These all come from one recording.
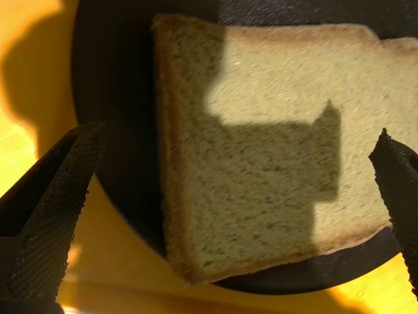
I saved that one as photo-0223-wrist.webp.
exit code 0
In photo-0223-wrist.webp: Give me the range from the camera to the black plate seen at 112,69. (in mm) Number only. 136
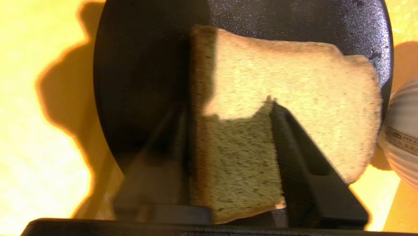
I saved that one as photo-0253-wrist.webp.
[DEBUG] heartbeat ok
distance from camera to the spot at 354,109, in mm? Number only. 135
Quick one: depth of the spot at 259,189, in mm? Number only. 119
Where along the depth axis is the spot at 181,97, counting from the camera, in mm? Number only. 128
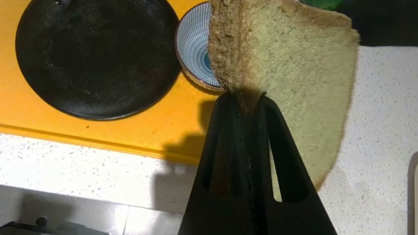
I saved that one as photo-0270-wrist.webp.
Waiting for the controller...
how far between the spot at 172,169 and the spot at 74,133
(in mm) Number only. 122
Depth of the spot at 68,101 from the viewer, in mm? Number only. 377
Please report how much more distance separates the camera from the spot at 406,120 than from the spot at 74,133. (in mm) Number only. 80
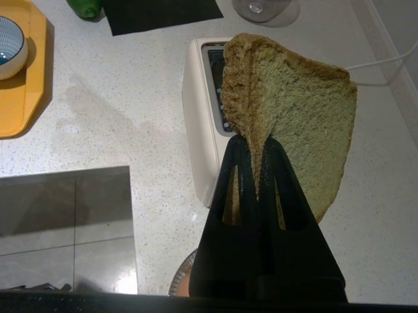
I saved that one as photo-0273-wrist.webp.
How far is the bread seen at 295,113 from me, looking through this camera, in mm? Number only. 128
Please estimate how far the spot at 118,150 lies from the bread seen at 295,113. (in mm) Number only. 421
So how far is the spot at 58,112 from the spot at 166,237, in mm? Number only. 295
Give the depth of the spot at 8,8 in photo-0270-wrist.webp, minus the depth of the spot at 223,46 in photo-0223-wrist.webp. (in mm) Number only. 258
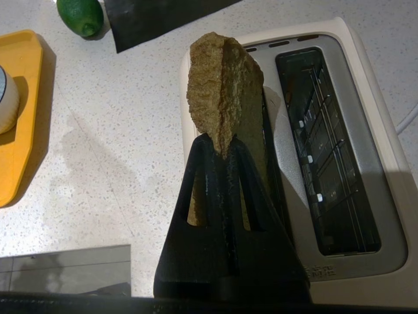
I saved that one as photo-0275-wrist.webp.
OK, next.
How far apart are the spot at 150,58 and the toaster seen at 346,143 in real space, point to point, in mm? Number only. 338
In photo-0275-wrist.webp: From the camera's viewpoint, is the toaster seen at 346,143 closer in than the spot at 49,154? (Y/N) Y.
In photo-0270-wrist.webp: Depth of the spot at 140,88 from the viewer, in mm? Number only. 397
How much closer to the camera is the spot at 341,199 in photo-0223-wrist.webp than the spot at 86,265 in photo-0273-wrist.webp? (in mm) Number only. 1025
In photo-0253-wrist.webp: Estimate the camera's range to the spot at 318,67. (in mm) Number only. 128
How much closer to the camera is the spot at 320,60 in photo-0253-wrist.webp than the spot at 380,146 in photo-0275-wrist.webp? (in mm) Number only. 37
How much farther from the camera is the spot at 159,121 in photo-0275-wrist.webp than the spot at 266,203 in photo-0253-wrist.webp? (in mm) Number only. 265
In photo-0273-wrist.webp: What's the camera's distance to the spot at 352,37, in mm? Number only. 699
